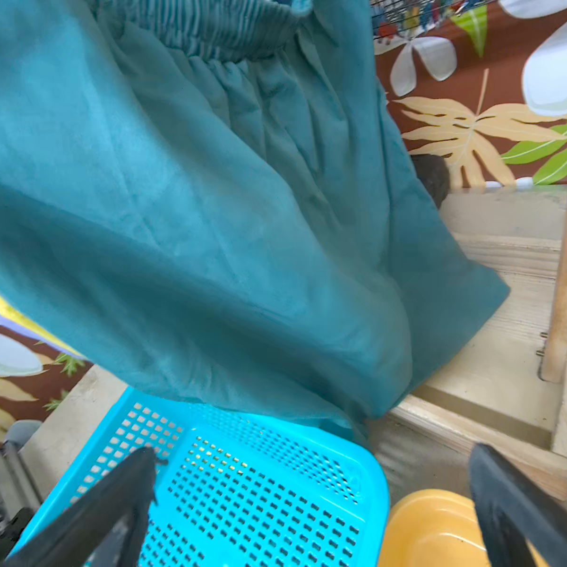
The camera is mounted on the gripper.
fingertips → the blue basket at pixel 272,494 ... 12.5 inches
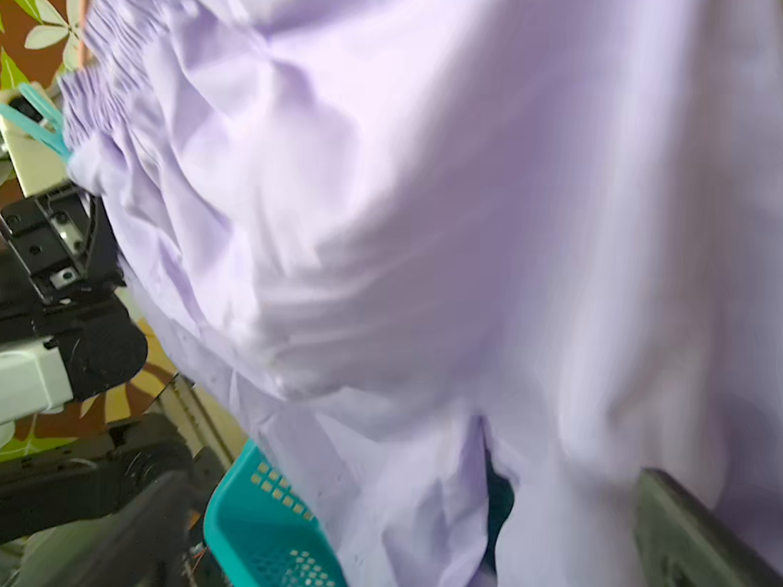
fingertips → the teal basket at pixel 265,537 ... 16.8 inches
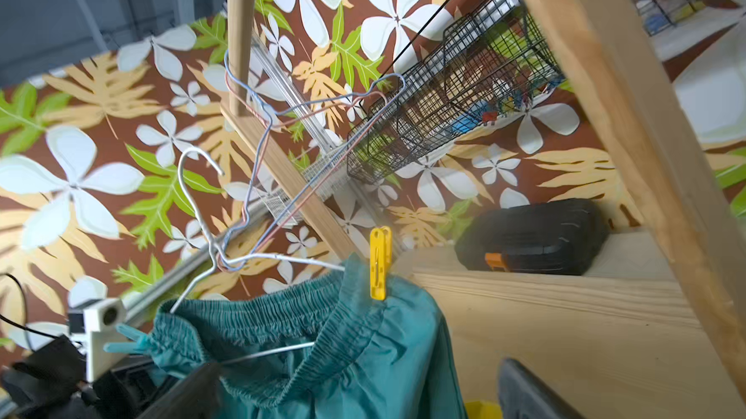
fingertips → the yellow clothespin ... 6.3 inches
